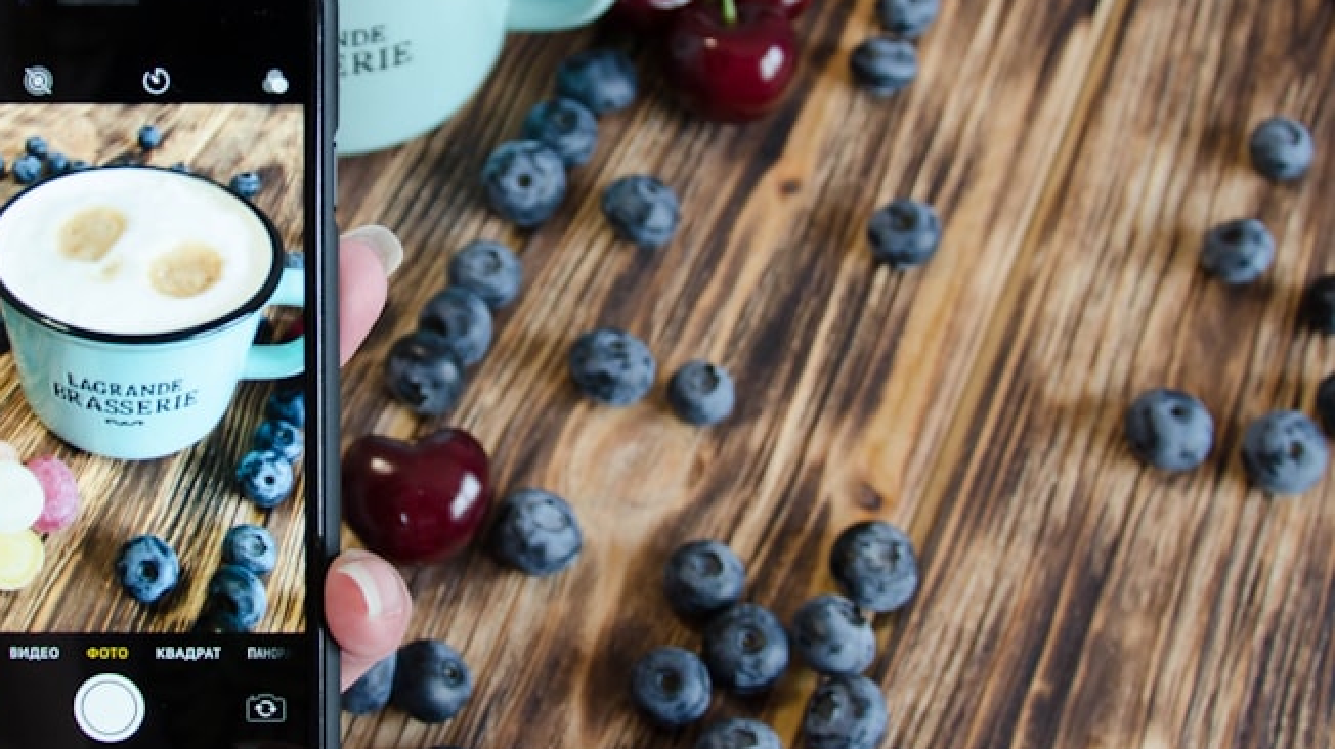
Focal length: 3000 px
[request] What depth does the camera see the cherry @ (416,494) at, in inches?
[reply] approximately 21.0 in
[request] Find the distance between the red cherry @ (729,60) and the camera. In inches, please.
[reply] approximately 23.0 in
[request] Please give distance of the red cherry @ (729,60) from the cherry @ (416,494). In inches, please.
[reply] approximately 4.5 in
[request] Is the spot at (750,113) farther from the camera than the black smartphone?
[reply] yes
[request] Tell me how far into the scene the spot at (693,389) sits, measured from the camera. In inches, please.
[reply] approximately 22.0 in
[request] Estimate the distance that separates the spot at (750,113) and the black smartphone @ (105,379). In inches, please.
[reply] approximately 6.8 in
